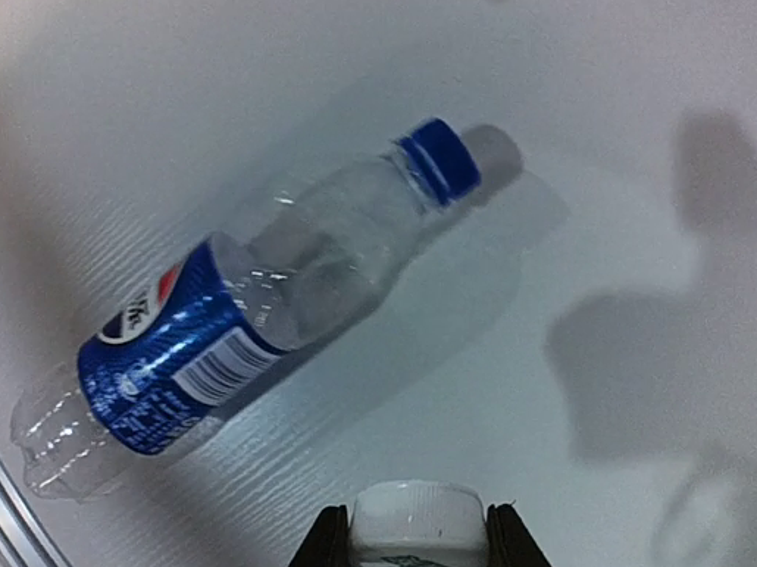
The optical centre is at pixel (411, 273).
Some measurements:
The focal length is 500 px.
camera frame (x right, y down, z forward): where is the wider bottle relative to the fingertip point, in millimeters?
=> (-57, -42, 64)
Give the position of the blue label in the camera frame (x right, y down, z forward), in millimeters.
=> (-78, 26, 158)
